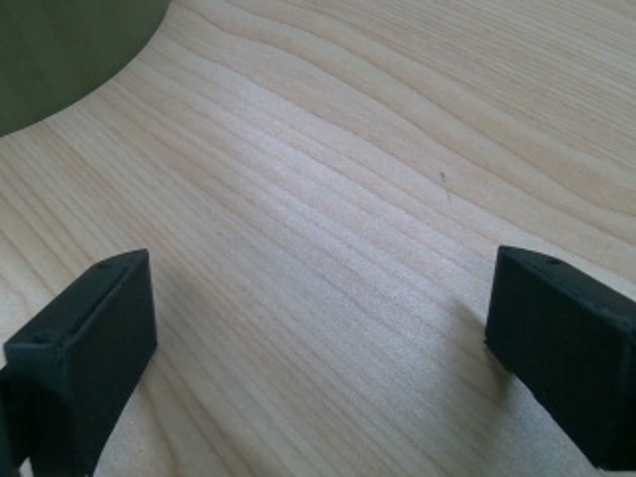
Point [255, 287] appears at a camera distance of 10.5 centimeters.
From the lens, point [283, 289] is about 10.5 centimeters away.
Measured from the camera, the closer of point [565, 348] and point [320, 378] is point [565, 348].
